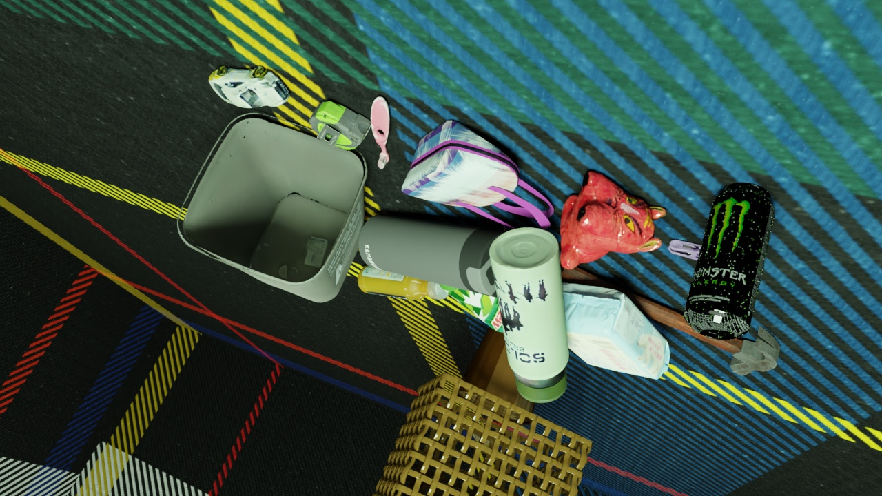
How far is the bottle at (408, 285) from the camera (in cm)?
110.4
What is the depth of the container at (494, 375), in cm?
105.5
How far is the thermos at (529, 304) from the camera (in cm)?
75.5
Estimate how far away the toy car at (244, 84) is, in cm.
74.1
